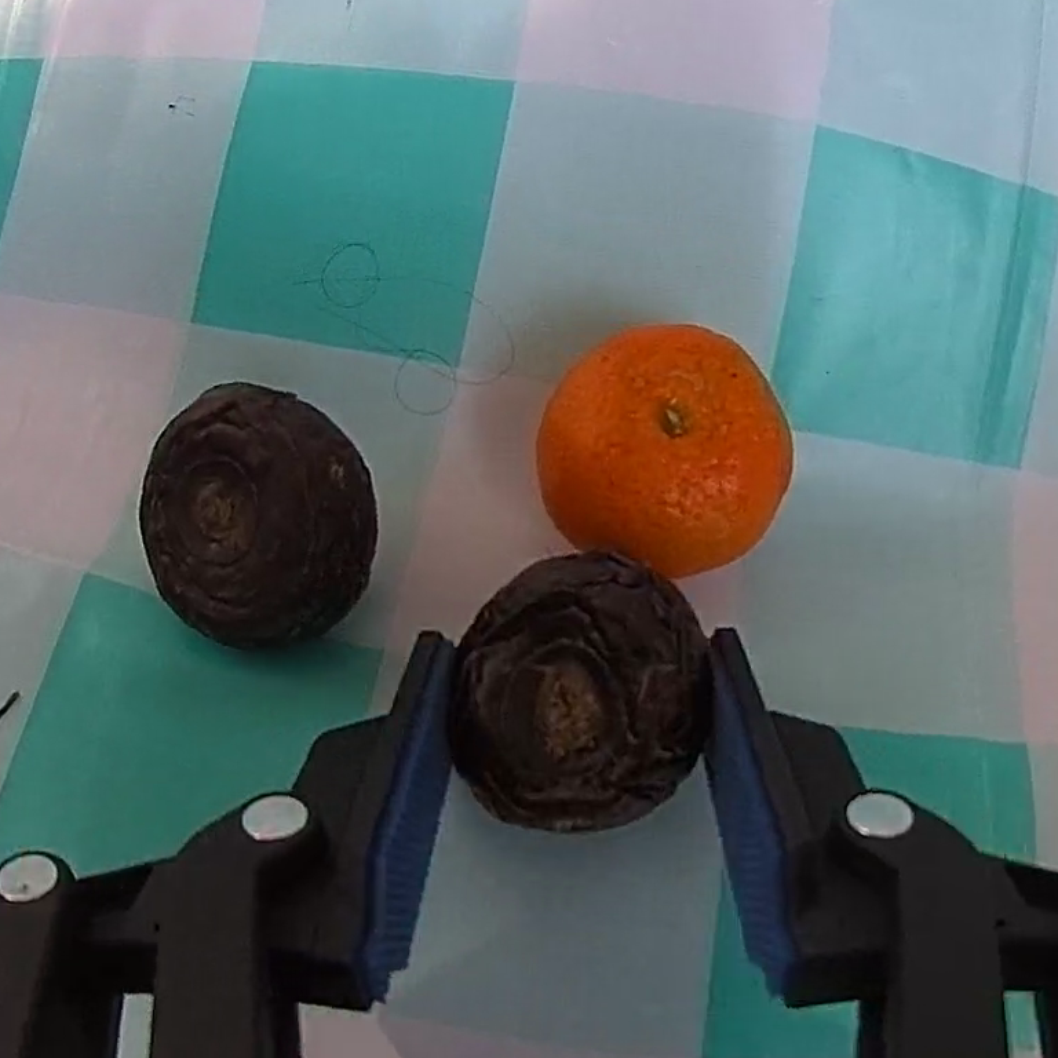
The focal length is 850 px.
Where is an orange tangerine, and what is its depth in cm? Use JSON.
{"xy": [666, 448], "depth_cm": 12.6}
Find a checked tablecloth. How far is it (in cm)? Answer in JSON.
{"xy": [367, 193], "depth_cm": 15.6}
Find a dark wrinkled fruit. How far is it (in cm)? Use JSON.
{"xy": [583, 692], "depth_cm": 10.8}
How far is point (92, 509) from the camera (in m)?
0.139
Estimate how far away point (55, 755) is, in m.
0.112
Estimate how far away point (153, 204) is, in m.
0.157
